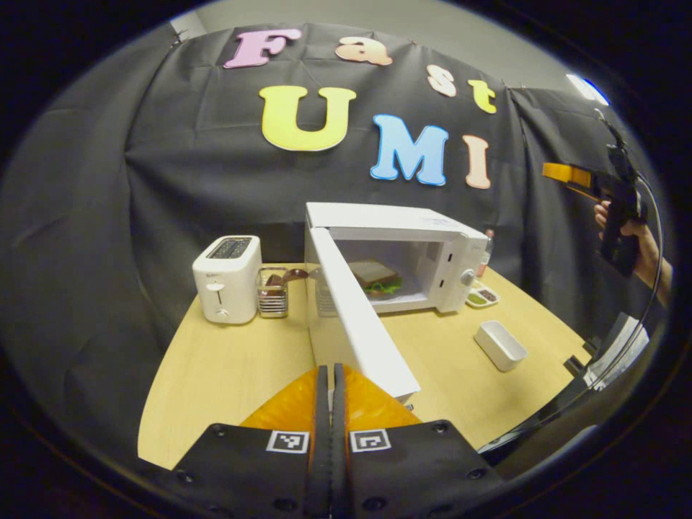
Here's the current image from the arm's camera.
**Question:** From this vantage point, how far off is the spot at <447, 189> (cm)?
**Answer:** 93.2cm

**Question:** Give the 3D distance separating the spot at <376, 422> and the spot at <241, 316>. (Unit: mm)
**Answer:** 482mm

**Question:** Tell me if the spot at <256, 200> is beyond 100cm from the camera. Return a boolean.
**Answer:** false

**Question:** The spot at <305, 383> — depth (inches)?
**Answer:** 4.4in

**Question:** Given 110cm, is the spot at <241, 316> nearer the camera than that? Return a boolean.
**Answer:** true

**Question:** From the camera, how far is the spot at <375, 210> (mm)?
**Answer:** 618mm

